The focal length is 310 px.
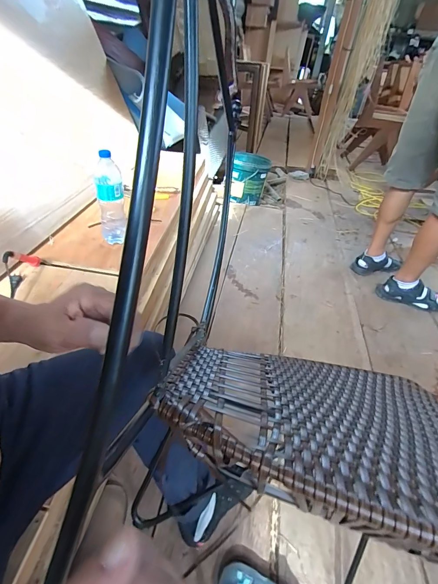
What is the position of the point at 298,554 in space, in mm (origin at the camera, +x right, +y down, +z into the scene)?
(169, 559, 668)

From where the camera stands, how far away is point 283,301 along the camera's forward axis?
4.340 feet

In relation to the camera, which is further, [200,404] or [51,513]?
[51,513]

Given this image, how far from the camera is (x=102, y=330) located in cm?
26.6

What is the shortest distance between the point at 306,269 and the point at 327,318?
0.35 meters

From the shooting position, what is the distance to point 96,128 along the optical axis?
121.6 centimetres

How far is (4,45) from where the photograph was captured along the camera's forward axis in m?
0.90

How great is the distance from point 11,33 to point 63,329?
3.754 feet

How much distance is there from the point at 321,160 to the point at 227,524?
8.258 ft

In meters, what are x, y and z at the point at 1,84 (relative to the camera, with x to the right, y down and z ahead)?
(-0.607, -0.579, 0.877)

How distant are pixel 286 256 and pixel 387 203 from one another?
1.709ft

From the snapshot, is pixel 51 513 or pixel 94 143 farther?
pixel 94 143

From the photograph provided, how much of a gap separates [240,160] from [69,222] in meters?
1.35

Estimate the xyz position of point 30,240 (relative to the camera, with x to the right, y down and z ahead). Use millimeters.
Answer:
(-556, -152, 923)

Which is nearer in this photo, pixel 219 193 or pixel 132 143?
pixel 132 143

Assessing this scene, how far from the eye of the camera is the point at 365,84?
7.436ft

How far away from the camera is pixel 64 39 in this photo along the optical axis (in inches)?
45.91

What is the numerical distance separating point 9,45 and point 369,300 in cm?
156.2

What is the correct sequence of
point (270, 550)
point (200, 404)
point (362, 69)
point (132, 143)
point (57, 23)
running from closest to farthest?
point (200, 404) → point (270, 550) → point (57, 23) → point (132, 143) → point (362, 69)

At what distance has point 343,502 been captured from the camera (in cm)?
21.6

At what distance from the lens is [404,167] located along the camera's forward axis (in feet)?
3.81

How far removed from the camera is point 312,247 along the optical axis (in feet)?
5.80

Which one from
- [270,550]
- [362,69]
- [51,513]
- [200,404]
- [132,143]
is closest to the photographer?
[200,404]
